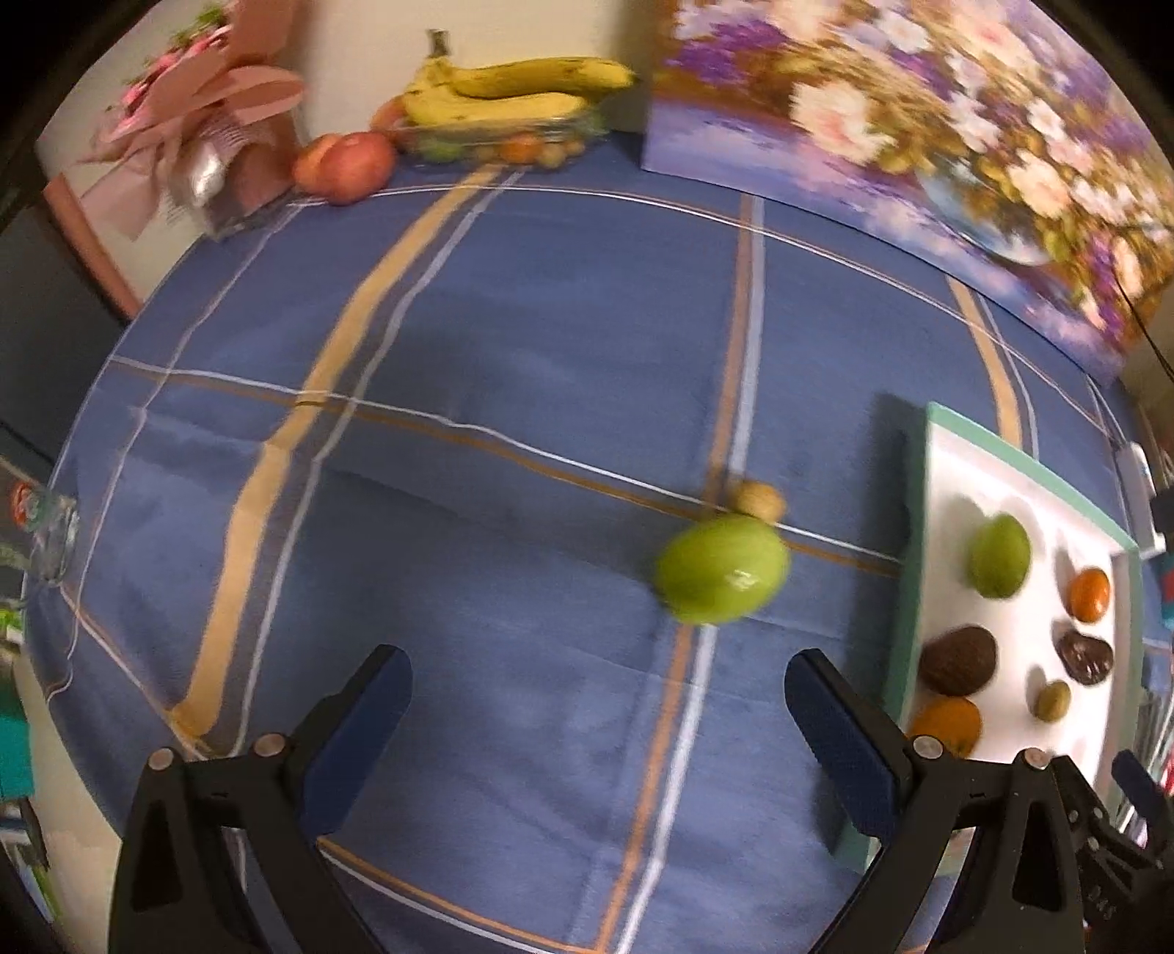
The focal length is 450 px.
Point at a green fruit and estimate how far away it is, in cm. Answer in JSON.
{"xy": [727, 564], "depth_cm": 15.2}
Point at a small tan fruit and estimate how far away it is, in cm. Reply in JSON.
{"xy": [756, 498], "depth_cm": 17.4}
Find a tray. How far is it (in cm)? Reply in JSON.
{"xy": [963, 475], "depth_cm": 20.0}
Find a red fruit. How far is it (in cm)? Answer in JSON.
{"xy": [356, 166], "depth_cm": 26.2}
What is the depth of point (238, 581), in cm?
17.9
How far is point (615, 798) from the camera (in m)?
0.152
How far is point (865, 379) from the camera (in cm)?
21.9
